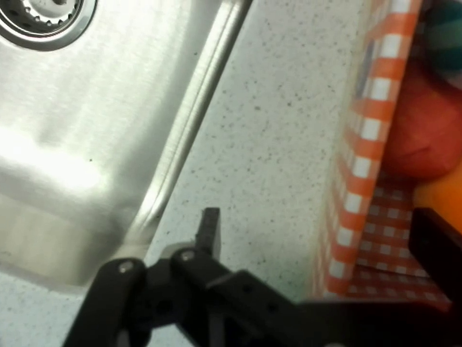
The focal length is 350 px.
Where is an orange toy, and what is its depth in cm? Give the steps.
Location: (433, 116)
Endpoints: (417, 177), (443, 82)
Size in pixels = √((443 - 417)² + (177 - 82)²) = 98 px
Real size ≈ 4.5 cm
Depth = focal length × real size / size in pixels = 350 × 4.5 / 98 = 16.1 cm
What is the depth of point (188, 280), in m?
0.105
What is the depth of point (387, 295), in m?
0.187
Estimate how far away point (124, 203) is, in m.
0.351
